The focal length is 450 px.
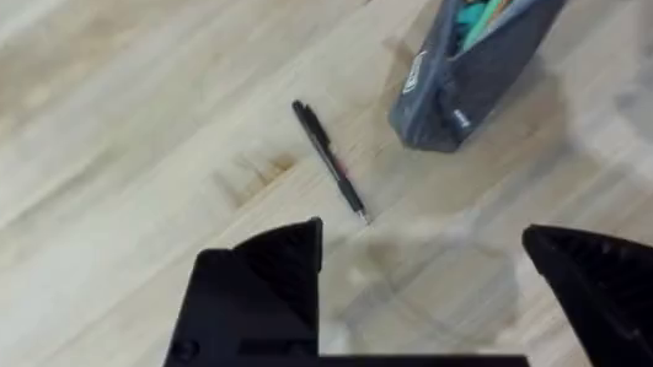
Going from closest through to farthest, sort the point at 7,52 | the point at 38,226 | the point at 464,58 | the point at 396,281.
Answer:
the point at 464,58, the point at 396,281, the point at 38,226, the point at 7,52

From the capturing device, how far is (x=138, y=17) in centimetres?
48.5

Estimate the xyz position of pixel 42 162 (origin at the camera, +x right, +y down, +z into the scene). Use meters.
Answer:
(-0.291, -0.021, 0.458)

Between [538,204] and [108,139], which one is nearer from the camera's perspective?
[538,204]

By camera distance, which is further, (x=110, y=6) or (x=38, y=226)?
(x=110, y=6)

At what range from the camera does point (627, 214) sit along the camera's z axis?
1.346 feet

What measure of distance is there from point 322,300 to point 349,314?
0.093 feet

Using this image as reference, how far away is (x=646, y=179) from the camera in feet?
1.36

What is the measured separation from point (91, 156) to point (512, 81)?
0.42m

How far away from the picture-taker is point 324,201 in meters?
0.43

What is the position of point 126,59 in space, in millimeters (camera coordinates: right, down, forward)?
(-211, -131, 476)

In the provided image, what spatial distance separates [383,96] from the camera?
44.8 cm

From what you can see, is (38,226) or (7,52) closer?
(38,226)

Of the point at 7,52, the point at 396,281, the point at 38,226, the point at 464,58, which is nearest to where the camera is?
the point at 464,58

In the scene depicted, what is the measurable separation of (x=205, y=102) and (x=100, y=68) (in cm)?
12.4

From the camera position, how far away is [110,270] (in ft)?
1.41

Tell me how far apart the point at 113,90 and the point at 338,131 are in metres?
0.24

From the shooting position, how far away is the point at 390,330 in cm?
40.5

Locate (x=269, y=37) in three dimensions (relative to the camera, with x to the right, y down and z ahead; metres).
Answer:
(-0.058, -0.151, 0.469)

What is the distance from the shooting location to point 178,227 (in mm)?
435

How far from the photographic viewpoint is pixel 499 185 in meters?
0.42

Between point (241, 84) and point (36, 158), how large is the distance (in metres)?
0.23

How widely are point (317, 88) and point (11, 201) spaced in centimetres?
33.1
